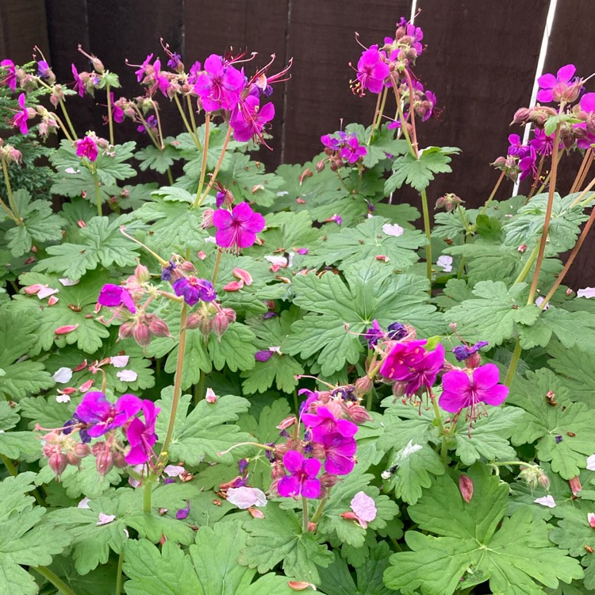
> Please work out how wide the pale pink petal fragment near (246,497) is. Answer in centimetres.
Maybe 1.0 cm.
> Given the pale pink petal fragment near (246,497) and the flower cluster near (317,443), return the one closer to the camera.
It's the flower cluster.
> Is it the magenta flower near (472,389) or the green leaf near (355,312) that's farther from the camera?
The green leaf, I'd say.
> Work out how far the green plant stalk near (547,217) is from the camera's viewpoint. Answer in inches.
The camera is 17.3 in from the green plant stalk near (547,217).
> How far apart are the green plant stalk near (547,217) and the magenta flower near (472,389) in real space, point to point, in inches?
Roughly 4.4 in in a straight line.
